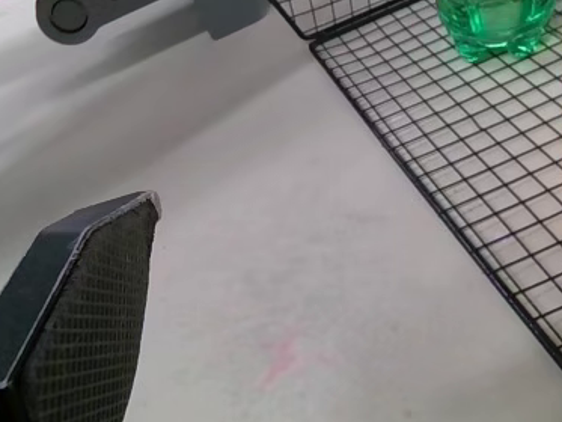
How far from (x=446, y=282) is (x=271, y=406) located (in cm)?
8.1

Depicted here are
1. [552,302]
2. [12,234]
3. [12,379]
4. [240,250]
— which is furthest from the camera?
[12,234]

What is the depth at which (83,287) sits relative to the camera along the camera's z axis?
7.3cm

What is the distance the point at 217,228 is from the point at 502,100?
15.7 centimetres

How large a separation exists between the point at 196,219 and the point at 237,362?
0.089 meters

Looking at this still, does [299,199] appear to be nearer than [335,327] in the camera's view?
No

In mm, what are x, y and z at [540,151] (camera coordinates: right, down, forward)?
(118, -27, 264)

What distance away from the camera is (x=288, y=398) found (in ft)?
0.718

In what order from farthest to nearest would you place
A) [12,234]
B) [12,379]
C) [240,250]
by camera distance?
[12,234], [240,250], [12,379]

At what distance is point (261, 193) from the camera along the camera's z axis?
0.985 ft

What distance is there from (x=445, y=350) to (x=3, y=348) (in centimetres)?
17.6

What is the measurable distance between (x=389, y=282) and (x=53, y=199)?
213 mm

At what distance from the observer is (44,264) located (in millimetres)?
73

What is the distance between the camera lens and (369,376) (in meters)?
0.214

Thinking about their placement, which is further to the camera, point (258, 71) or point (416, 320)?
point (258, 71)

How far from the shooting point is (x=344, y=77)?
350mm

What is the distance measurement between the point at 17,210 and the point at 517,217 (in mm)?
276

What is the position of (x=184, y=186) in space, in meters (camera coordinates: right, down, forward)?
(-0.052, -0.014, 0.323)

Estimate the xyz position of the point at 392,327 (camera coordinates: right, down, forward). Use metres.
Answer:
(0.042, 0.044, 0.225)

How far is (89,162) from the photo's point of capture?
1.208 ft

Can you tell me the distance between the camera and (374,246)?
25.5 centimetres

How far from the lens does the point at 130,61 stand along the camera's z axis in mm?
441

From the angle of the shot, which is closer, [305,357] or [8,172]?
[305,357]
